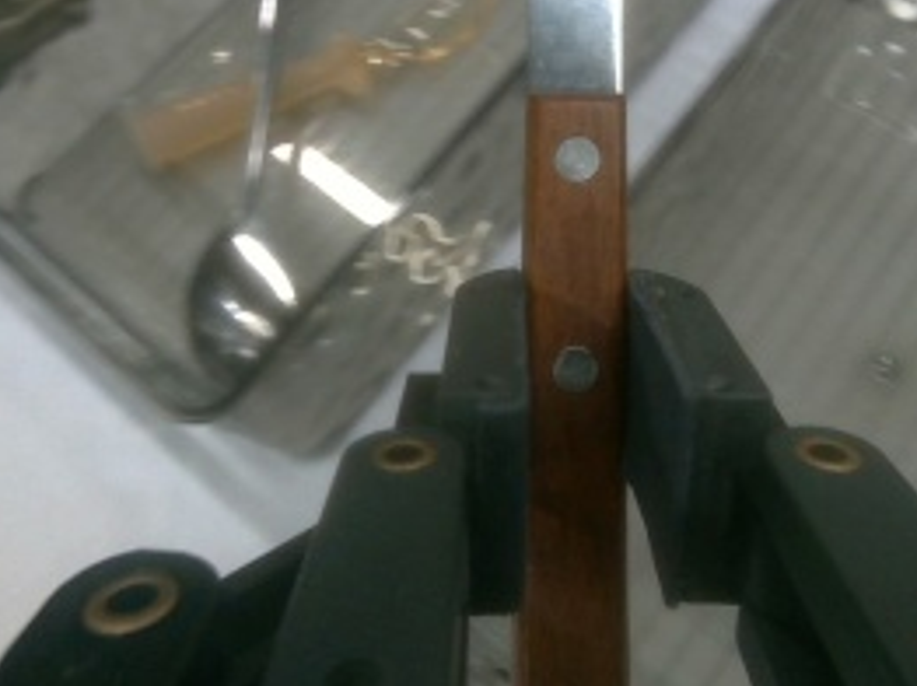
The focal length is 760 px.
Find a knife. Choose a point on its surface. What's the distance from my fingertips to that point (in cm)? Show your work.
Where the fingertips would meet: at (566, 338), depth ≈ 11.2 cm
Knife: at (572, 617), depth ≈ 8.6 cm
Ahead = object depth - fingertip depth = 8.6 - 11.2 = -2.6 cm
Right of the fingertips ≈ -0.1 cm
Down from the fingertips ≈ 3.0 cm
Straight-line distance = √(ahead² + right² + down²) = √((-2.6)² + (-0.1)² + 3.0²) = 4.0 cm
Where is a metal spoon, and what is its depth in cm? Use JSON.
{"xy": [243, 292], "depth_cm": 24.4}
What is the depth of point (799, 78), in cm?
25.8
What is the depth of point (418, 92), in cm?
26.6
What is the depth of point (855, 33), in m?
0.26
